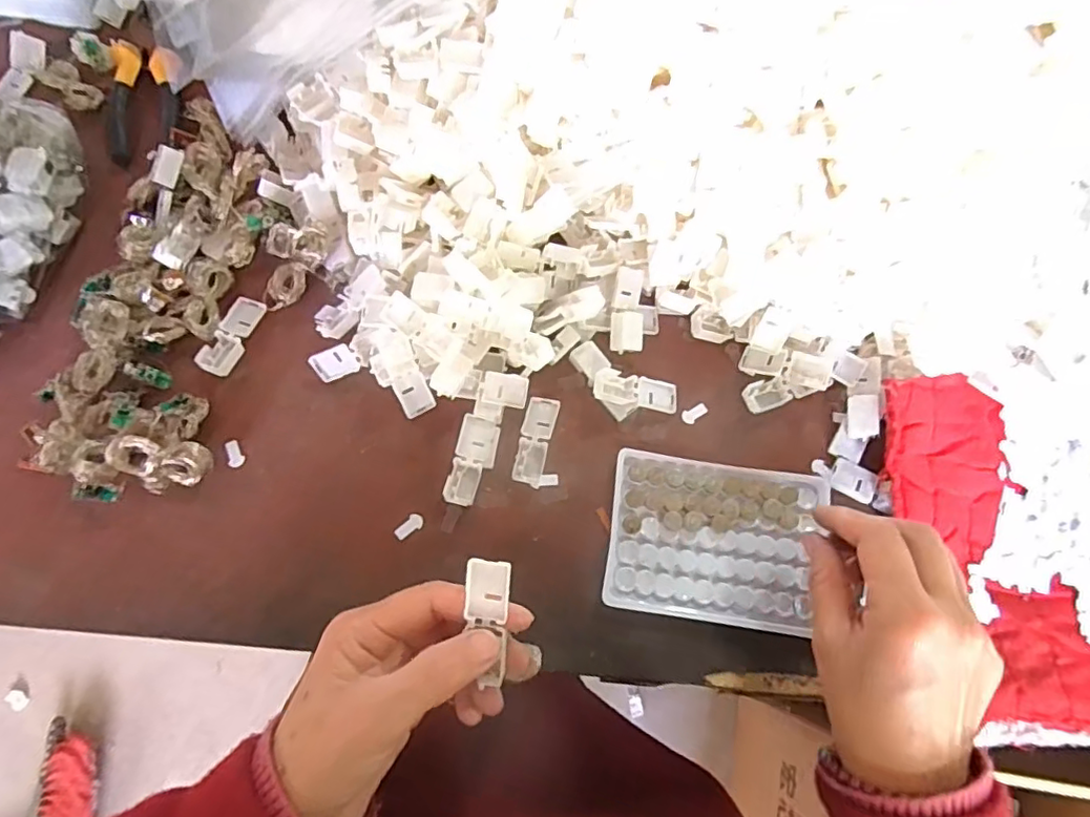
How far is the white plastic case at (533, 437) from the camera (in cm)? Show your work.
Endpoints: (545, 398), (523, 483)
Actual span: about 5.6 cm
Apparent span = sqrt((545 - 523)^2 + (483 - 398)^2) = 88 px
Focal length: about 610 px
Depth = focal length * actual span / apparent span = 610 * 5.6 / 88 = 38.8 cm
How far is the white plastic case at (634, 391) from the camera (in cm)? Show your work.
Endpoints: (593, 381), (676, 402)
Actual span: about 5.5 cm
Apparent span = sqrt((676 - 593)^2 + (402 - 381)^2) = 86 px
Depth = focal length * actual span / apparent span = 610 * 5.5 / 86 = 39.0 cm
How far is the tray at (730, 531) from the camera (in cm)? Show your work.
Endpoints: (613, 498), (819, 529)
Actual span: about 12.5 cm
Apparent span = sqrt((819 - 613)^2 + (529 - 498)^2) = 208 px
Depth = focal length * actual span / apparent span = 610 * 12.5 / 208 = 36.7 cm
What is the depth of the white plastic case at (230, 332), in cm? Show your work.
Endpoints: (258, 301), (206, 372)
Actual span: about 5.8 cm
Apparent span = sqrt((258 - 206)^2 + (372 - 301)^2) = 88 px
Depth = focal length * actual span / apparent span = 610 * 5.8 / 88 = 40.2 cm
